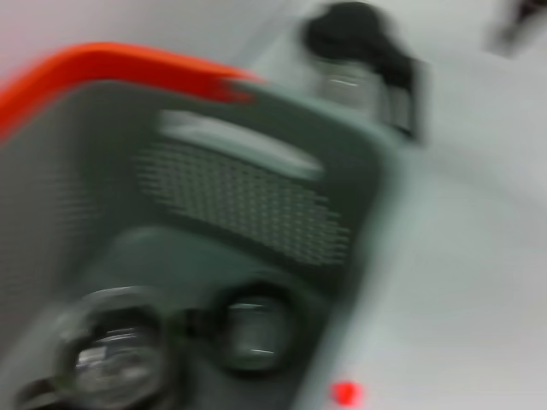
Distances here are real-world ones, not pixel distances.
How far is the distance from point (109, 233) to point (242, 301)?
0.430 feet

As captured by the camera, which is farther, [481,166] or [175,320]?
[481,166]

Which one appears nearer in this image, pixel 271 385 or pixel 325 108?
pixel 325 108

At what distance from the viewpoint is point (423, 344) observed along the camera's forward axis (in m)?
0.41

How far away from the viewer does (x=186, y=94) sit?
13.28 inches

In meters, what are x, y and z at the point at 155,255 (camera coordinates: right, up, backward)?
(-0.100, -0.043, -0.464)

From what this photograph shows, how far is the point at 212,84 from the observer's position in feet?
1.06

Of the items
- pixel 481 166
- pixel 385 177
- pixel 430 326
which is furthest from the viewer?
pixel 481 166

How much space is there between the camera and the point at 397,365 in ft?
1.31

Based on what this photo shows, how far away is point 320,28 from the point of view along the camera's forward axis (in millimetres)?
473

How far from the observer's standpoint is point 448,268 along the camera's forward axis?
0.45m

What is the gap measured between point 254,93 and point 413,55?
369mm

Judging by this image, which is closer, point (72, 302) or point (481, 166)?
point (72, 302)

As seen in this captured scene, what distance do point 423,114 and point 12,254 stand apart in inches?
16.35

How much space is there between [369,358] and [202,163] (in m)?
0.20

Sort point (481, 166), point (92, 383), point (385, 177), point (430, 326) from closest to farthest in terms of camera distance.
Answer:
point (385, 177) → point (92, 383) → point (430, 326) → point (481, 166)

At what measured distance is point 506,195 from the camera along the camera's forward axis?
488mm

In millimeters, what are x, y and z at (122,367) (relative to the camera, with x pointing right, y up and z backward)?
(-100, -110, -362)

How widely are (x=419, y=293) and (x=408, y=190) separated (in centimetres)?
19.6

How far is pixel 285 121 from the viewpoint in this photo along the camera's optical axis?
12.47 inches

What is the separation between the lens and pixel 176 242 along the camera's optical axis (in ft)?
1.54

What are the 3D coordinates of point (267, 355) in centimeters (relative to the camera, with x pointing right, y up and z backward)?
(-0.1, -11.4, -40.1)

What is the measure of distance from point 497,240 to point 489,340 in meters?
0.10
